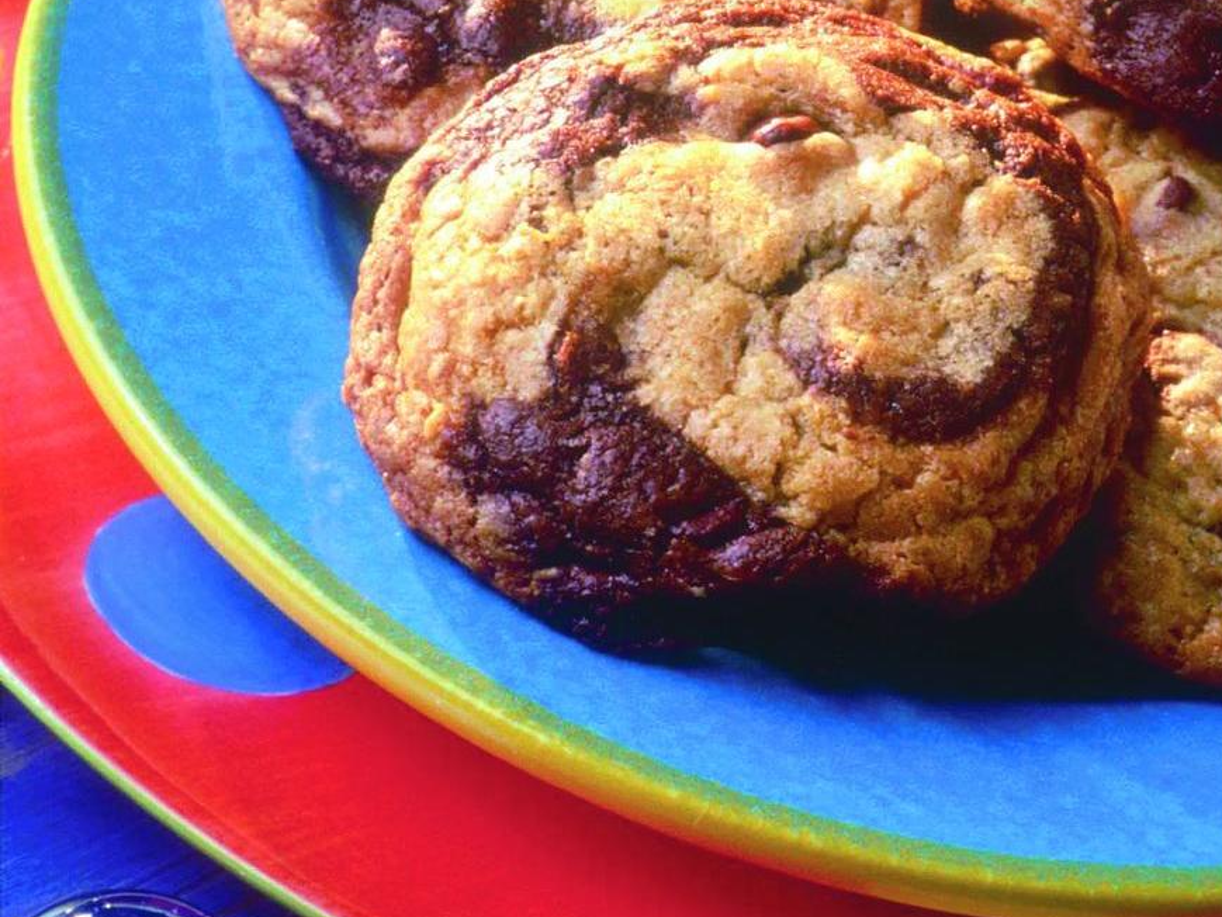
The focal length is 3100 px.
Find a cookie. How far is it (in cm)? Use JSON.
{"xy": [744, 321], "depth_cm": 32.1}
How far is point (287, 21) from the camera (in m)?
0.354
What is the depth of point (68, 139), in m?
0.350
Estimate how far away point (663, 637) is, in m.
0.319
